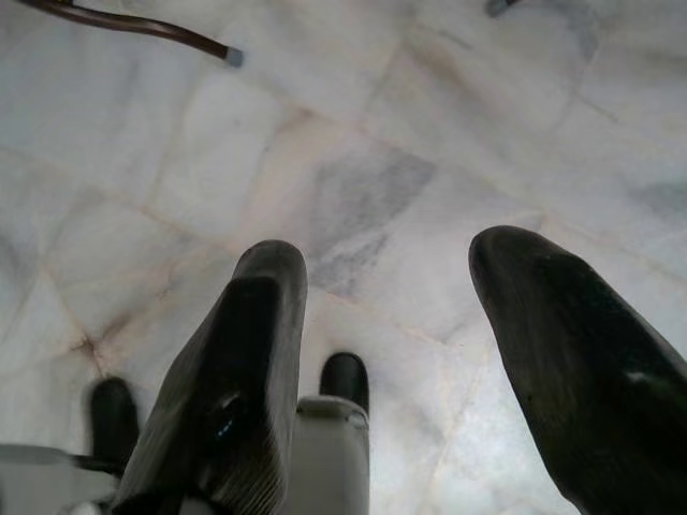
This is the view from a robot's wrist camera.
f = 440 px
What is the Euclidean distance between the spot at (0, 107) and the spot at (366, 387)? (Unit: millimeters)
Answer:
790 millimetres
What's the distance from my viewpoint to the spot at (0, 107)? (Unit: millimeters)
Answer:
760 millimetres
From the camera, how far is the spot at (271, 116)? (Unit: millimeters)
Answer:
683 millimetres
